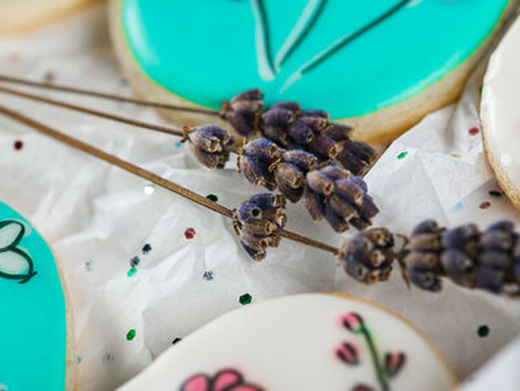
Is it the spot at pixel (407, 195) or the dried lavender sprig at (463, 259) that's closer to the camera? The dried lavender sprig at (463, 259) is nearer the lens.
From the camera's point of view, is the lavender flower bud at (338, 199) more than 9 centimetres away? Yes.
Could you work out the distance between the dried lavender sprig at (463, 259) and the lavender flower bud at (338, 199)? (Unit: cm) Close to 2.4 centimetres.
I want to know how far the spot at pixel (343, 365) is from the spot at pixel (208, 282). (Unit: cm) My estimate is 3.9 centimetres.
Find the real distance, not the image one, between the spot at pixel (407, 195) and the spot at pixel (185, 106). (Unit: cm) Close to 4.9 centimetres.
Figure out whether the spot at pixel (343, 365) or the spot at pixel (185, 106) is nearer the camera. The closer one is the spot at pixel (343, 365).
